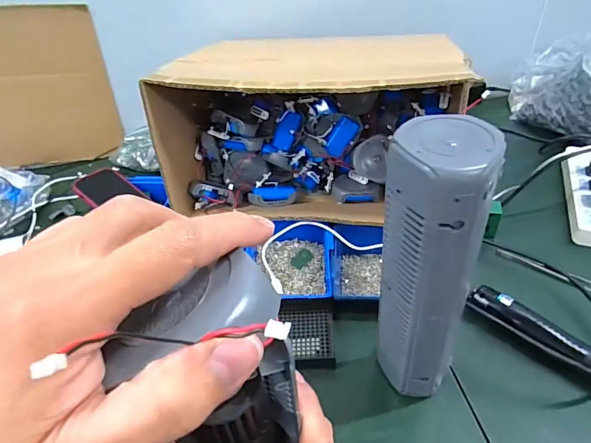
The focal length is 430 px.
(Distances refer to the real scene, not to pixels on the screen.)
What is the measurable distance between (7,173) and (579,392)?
3.031 ft

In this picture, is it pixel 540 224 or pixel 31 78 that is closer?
pixel 540 224

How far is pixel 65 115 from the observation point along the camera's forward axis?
3.679ft

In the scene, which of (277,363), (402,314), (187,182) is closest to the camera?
(277,363)

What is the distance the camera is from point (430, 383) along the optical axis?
459 millimetres

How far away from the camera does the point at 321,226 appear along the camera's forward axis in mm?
606

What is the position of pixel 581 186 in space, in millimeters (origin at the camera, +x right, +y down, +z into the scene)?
(475, -59, 697)

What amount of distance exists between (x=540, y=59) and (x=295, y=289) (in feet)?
2.619

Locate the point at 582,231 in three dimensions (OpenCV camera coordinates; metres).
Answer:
(0.435, 0.015, 0.636)

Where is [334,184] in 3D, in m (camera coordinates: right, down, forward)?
(0.065, -0.062, 0.705)

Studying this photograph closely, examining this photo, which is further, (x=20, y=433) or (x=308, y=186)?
(x=308, y=186)

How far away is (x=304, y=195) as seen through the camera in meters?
0.736

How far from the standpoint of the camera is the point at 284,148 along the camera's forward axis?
2.458 ft

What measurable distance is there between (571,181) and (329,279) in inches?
18.70

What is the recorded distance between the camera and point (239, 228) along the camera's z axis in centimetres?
17.5

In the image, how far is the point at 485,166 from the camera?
0.931 ft

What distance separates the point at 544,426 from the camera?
0.450 metres

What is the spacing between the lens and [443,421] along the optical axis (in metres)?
0.477

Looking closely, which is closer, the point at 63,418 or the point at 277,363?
the point at 63,418

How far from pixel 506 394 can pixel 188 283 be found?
43.9cm

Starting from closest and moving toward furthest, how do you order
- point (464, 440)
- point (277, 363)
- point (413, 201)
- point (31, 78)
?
point (277, 363) < point (413, 201) < point (464, 440) < point (31, 78)

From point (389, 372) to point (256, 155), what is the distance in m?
0.414

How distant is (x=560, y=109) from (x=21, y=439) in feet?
3.147
